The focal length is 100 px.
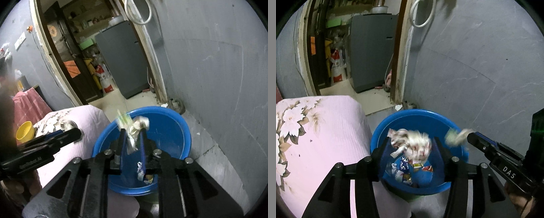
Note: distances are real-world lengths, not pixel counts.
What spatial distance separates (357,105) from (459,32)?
24.63 inches

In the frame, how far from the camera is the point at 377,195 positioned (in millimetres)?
123

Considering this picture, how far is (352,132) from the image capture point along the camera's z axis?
18.5cm

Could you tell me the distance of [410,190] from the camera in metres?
0.17

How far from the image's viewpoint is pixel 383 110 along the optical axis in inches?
36.99

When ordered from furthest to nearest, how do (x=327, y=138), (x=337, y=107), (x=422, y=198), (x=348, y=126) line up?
1. (x=422, y=198)
2. (x=337, y=107)
3. (x=348, y=126)
4. (x=327, y=138)

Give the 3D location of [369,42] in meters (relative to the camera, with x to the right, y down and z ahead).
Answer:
(-0.385, -0.668, 0.752)

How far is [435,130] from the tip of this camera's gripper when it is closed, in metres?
0.26

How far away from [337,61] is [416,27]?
1.15 m

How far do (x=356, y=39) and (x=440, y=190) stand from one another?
1.10 metres

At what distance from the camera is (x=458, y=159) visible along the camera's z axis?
2.92 inches

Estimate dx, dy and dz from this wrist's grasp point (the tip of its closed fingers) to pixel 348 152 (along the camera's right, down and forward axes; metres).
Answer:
(-0.111, 0.035, 0.018)

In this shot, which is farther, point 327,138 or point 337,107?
point 337,107

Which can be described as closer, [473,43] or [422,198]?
[473,43]

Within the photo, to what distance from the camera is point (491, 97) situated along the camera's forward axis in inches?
15.72

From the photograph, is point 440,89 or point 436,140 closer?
point 436,140

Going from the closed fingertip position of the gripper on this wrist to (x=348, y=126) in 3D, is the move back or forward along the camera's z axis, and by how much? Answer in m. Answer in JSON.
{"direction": "forward", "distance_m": 0.060}

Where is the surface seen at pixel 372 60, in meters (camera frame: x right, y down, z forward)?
(-0.389, -0.538, 0.898)

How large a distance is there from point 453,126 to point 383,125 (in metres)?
0.22

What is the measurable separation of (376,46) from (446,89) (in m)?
0.78

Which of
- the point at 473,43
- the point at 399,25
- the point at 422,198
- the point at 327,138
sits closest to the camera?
the point at 327,138

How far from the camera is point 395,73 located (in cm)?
82.4

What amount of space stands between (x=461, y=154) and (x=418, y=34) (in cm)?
78.5

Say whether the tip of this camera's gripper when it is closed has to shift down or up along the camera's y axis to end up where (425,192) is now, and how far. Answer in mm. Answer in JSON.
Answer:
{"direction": "down", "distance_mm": 129}

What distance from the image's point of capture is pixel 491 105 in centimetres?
40.6

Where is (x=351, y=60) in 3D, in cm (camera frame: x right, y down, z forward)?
(-55.5, -49.6, 76.5)

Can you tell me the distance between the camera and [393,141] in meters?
0.12
